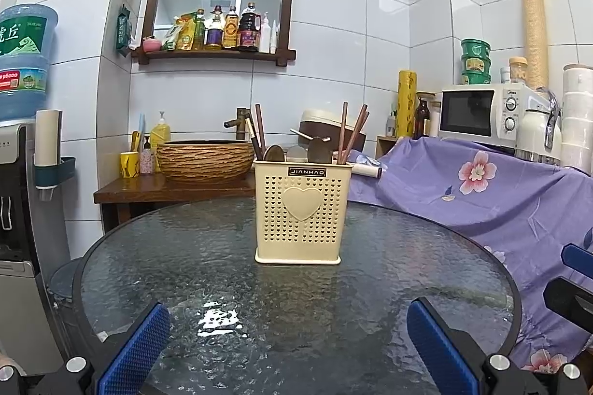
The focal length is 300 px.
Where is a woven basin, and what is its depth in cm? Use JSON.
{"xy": [189, 160], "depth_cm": 94.8}
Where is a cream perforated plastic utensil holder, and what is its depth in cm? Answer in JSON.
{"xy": [299, 199], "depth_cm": 42.5}
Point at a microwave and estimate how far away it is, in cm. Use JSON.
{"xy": [487, 114], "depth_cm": 90.9}
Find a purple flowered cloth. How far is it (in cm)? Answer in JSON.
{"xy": [519, 208], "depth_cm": 66.4}
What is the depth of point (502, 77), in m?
0.977
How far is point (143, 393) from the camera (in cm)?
19.0
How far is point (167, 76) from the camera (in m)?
1.206
